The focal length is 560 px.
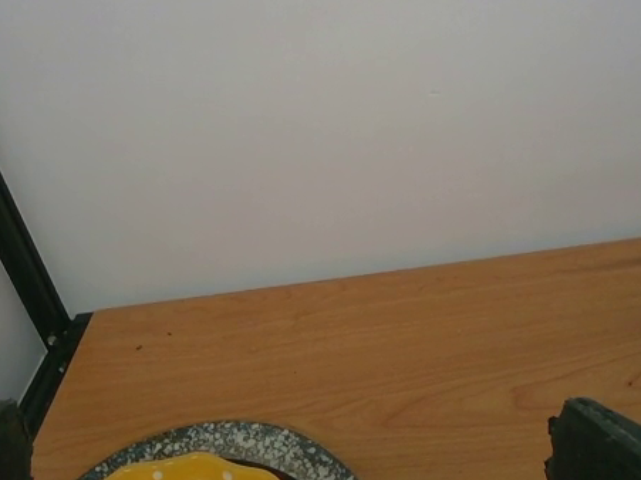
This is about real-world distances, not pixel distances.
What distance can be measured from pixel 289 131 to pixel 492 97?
200 millimetres

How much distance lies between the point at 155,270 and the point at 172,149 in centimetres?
15.3

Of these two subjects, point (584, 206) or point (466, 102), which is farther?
point (584, 206)

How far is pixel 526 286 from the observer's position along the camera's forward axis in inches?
22.92

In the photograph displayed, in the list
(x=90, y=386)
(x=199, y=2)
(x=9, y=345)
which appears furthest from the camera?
(x=9, y=345)

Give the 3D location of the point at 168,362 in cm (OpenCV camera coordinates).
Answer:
(-15.3, 12.3, 54.8)

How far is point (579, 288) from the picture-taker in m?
0.568

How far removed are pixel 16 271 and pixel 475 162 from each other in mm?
516

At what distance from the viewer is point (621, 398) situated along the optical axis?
1.480ft

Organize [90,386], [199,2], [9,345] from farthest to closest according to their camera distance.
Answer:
[9,345], [90,386], [199,2]

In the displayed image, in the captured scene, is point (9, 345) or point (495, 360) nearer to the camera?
point (495, 360)

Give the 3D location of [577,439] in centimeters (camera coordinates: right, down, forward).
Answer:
(3.9, 3.1, 8.8)

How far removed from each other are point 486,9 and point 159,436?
0.466 meters

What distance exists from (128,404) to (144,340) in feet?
0.294

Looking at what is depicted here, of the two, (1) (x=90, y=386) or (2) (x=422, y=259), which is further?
(2) (x=422, y=259)

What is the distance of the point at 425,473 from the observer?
415mm

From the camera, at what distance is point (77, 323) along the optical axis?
0.645m

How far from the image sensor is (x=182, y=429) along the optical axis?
0.449 meters

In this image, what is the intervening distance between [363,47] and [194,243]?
0.908 feet

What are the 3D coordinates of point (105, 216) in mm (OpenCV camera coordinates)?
(-236, -26, 595)

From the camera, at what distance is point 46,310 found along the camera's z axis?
24.98 inches

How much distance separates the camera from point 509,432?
0.437 meters

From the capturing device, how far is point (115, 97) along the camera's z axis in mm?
529
